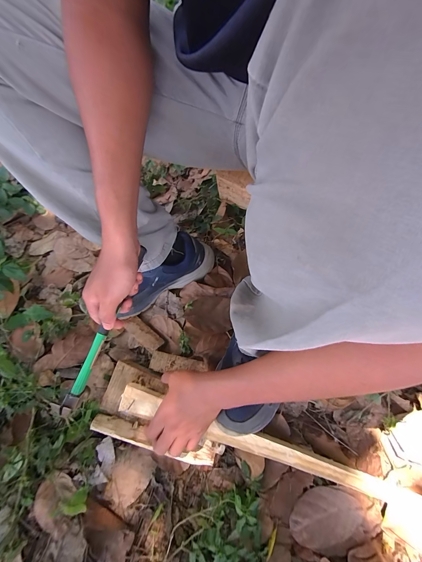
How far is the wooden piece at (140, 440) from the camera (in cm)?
40.9
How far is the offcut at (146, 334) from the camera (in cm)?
50.7
